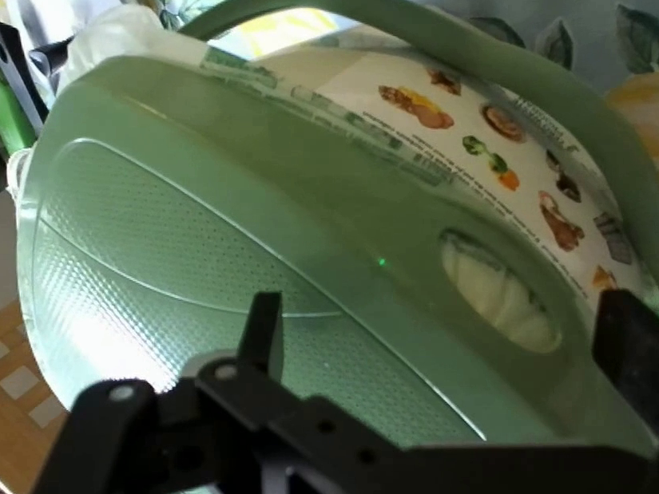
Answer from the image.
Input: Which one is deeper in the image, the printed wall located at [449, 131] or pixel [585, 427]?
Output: the printed wall located at [449, 131]
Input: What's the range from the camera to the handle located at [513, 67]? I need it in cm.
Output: 22.8 cm
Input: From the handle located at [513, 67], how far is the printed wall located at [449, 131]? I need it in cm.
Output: 4.6 cm
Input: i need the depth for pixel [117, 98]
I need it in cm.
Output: 17.4 cm
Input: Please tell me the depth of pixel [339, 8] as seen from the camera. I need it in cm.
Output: 23.7 cm
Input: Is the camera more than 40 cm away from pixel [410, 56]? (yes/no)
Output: no
